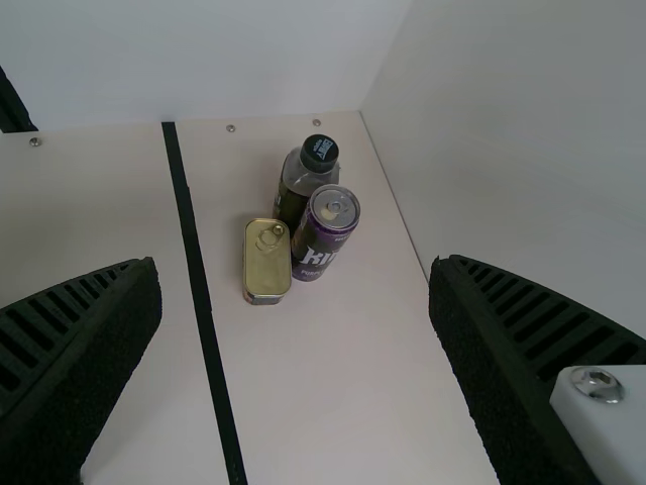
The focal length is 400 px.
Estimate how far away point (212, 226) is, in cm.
52.9
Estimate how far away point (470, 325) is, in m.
0.086
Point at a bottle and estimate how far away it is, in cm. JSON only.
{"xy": [310, 167], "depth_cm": 42.4}
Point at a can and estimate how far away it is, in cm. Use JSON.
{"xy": [330, 217], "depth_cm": 40.5}
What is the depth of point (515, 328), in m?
0.081
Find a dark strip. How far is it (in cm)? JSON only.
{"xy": [183, 192], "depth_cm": 54.0}
